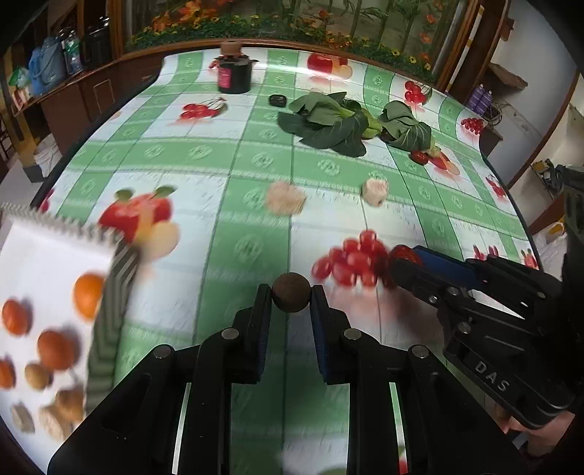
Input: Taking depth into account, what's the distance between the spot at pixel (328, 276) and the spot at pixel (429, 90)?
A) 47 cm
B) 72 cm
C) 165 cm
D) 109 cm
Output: A)
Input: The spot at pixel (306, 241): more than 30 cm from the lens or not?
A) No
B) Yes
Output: A)
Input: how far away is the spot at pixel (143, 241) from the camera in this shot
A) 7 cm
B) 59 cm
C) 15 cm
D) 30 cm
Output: C)
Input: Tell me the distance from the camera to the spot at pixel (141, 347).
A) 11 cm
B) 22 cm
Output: A)
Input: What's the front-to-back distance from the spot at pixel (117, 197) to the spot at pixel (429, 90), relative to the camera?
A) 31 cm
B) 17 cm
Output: B)
